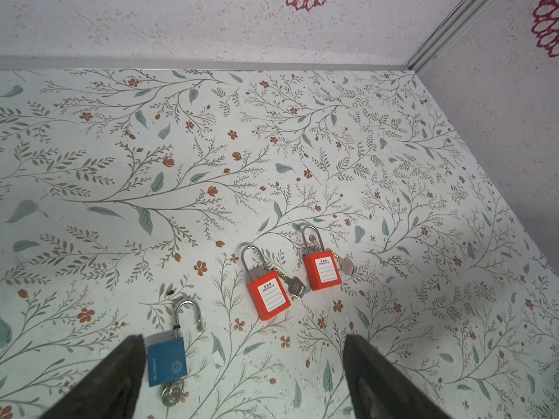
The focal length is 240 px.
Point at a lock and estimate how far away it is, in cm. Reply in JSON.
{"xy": [268, 294], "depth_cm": 29.4}
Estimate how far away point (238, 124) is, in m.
0.412
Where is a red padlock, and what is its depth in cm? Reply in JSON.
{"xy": [320, 263], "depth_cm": 33.1}
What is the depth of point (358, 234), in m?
0.394
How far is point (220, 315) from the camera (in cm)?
28.8
